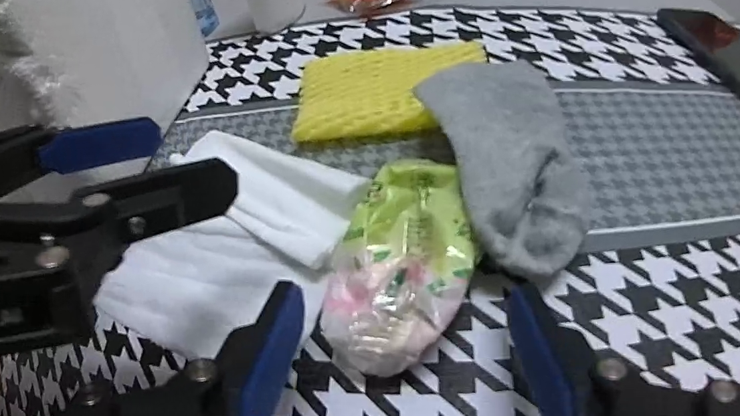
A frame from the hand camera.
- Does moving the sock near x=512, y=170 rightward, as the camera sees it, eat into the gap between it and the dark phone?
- yes
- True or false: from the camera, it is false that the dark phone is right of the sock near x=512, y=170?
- false
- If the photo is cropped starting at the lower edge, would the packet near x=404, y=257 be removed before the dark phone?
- yes
